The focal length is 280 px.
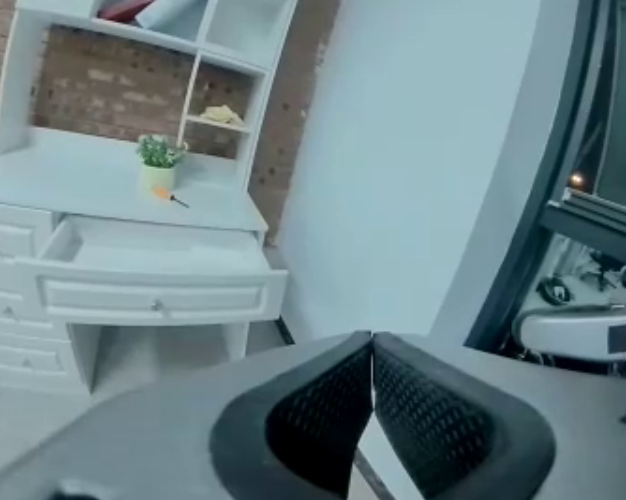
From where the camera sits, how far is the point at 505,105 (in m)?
0.483

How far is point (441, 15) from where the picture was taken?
612 millimetres

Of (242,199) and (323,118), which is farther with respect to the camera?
(323,118)

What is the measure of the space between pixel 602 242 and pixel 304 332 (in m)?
1.241

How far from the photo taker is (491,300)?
78.0cm

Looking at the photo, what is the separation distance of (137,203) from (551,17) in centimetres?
125.4

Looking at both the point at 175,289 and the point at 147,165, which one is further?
the point at 147,165

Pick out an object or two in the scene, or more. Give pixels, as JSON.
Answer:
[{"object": "desk", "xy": [51, 188]}]

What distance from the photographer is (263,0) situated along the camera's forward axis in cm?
96.8

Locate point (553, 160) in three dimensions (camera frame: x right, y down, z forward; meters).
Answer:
(0.650, -0.224, 0.569)

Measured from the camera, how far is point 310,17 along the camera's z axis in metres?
1.162

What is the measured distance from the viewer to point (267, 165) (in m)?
1.496

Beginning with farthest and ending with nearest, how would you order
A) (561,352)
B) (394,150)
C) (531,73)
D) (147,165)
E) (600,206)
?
(147,165)
(394,150)
(600,206)
(531,73)
(561,352)

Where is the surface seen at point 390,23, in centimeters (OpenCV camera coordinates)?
(26.3, -84.5, 81.7)

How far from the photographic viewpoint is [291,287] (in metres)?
1.535

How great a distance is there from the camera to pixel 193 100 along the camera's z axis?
1.194 meters

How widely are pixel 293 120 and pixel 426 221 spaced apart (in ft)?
3.385

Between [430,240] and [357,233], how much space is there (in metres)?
0.337
